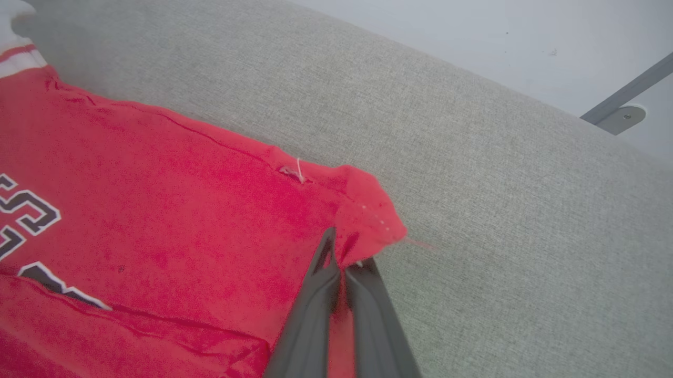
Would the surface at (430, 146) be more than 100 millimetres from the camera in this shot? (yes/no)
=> Yes
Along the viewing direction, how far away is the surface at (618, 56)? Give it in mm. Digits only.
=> 308
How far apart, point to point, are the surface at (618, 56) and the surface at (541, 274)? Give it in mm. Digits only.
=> 341
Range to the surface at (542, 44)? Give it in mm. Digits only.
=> 329
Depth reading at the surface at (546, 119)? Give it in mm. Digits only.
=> 230
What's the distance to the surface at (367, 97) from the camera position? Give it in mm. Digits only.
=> 221
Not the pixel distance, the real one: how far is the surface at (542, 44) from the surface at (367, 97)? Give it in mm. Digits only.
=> 291
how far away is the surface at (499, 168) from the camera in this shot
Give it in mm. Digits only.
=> 206
